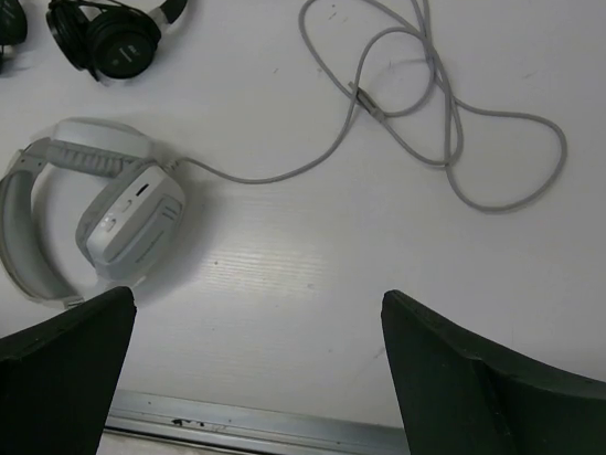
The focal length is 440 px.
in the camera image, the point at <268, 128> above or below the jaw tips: above
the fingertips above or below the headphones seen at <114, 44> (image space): below
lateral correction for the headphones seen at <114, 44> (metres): 0.162 to the left
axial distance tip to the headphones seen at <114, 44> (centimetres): 36.4
